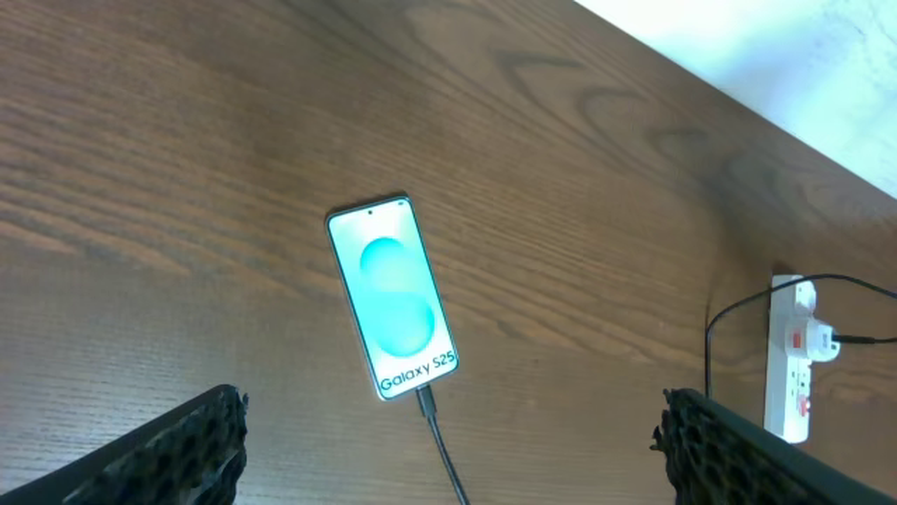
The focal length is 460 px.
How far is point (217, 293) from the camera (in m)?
0.30
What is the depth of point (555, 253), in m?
0.44
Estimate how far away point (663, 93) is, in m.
0.52
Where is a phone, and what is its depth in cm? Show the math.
Position in the image: (374, 232)
Opposite edges: (366, 204), (420, 385)
Span in pixels = √((420 − 366)² + (385 − 204)²) = 189 px
Real span ≈ 14.7 cm
Depth = focal length × real span ÷ span in pixels = 460 × 14.7 ÷ 189 = 35.8 cm
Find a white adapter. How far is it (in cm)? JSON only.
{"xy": [802, 344], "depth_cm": 53.4}
